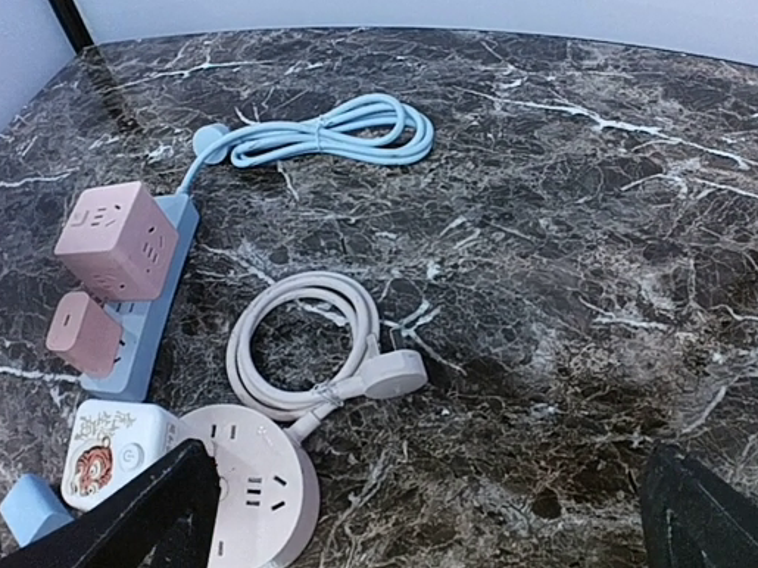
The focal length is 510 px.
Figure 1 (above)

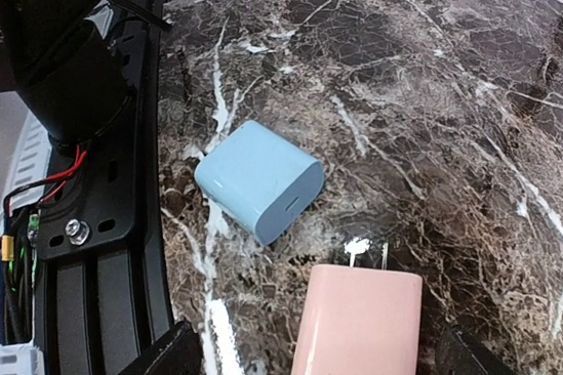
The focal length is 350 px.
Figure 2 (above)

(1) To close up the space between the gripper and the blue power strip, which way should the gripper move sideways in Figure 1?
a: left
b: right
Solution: a
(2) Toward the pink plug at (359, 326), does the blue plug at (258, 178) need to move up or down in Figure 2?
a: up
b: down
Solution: b
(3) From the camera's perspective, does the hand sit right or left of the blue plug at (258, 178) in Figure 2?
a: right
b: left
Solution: a
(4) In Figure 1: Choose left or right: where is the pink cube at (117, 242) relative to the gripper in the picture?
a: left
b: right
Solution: a
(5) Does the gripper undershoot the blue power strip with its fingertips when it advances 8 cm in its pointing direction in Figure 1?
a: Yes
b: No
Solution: a
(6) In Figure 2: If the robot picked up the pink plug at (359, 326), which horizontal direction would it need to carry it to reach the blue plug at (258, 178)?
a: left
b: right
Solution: a
